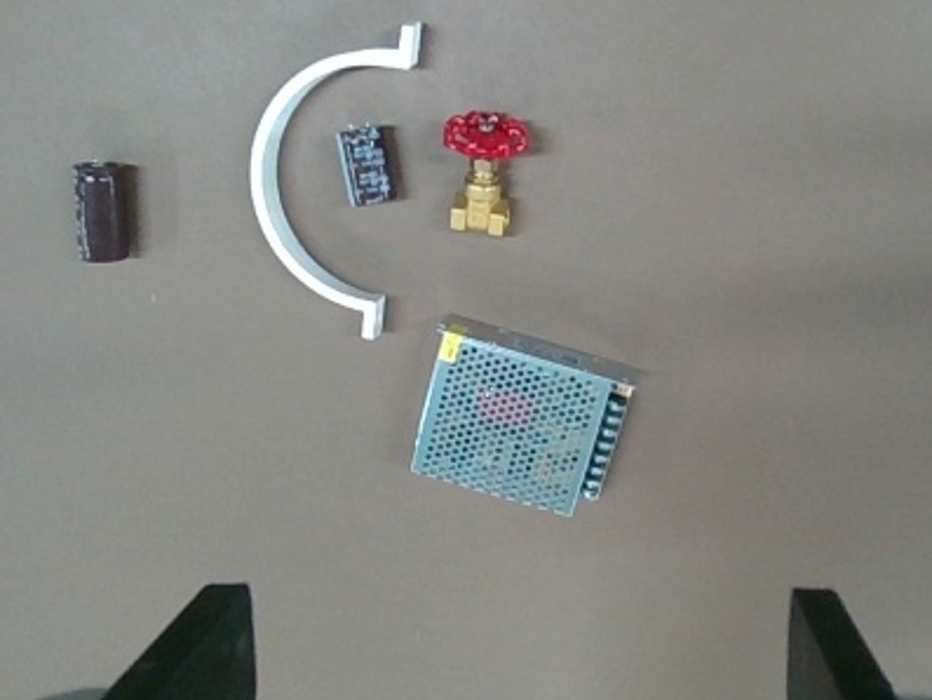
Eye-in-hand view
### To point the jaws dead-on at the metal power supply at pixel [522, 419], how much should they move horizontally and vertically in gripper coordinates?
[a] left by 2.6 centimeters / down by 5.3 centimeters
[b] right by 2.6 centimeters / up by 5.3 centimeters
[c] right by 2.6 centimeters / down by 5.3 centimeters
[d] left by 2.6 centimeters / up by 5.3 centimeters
a

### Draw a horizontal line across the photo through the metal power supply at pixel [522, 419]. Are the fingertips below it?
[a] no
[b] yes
b

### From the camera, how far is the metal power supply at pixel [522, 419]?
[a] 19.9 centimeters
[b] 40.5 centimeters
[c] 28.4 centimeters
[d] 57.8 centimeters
d

